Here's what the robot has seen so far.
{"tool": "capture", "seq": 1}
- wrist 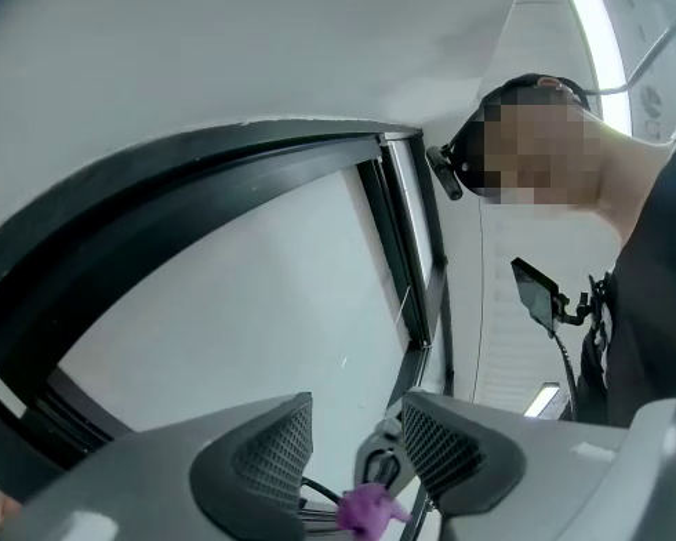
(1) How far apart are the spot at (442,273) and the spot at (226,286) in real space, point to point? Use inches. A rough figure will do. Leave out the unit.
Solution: 55
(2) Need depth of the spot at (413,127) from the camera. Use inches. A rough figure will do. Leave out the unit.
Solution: 36
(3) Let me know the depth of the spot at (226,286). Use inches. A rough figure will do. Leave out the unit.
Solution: 10
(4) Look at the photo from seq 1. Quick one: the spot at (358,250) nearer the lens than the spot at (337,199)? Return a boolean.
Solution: false
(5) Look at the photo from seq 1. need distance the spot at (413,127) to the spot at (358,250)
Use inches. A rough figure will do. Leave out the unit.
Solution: 32
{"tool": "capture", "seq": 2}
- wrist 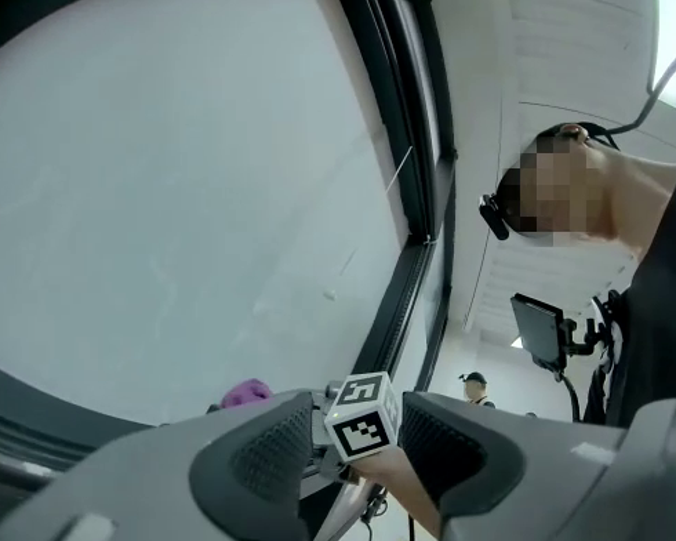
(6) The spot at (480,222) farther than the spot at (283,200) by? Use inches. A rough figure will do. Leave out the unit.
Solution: 52
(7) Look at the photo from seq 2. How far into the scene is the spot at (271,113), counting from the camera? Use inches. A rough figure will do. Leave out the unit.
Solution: 10
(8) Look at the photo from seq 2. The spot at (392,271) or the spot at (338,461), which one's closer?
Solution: spot at (338,461)
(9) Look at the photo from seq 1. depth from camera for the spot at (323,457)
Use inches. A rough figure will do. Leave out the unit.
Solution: 15
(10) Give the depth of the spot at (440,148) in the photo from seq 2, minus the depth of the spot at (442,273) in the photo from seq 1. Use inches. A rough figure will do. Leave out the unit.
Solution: -9
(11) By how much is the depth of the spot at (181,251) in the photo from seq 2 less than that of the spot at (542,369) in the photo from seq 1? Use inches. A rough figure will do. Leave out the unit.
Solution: 62
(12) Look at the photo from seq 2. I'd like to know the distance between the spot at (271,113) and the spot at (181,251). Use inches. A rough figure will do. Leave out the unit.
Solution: 8
